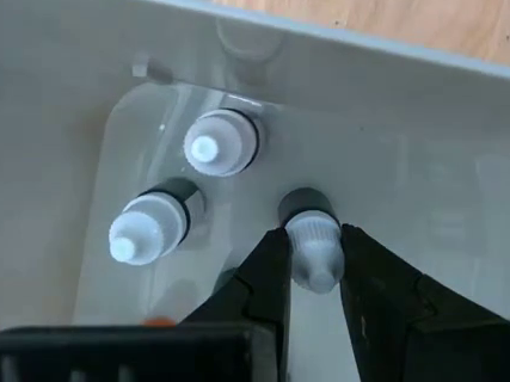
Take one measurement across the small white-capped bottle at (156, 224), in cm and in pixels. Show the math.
Actual size ~ 1.6 cm
Opposite edges: (138, 196), (173, 249)
Size in the image = sqrt((173 - 138)**2 + (249 - 196)**2) = 64 px
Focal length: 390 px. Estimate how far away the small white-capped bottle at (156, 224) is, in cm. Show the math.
Distance from the camera = focal length * actual size / size in the image = 390 * 1.6 / 64 = 9.8 cm
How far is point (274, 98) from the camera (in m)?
0.118
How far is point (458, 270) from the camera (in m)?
0.128
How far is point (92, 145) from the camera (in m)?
0.127
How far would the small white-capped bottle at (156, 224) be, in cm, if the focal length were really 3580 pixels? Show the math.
Distance from the camera = focal length * actual size / size in the image = 3580 * 1.6 / 64 = 89.5 cm
